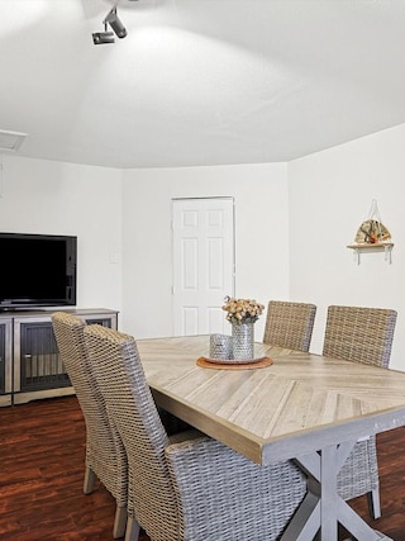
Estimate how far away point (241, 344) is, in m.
2.31
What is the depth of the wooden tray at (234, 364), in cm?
226.0
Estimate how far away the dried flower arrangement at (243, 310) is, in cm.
229.7
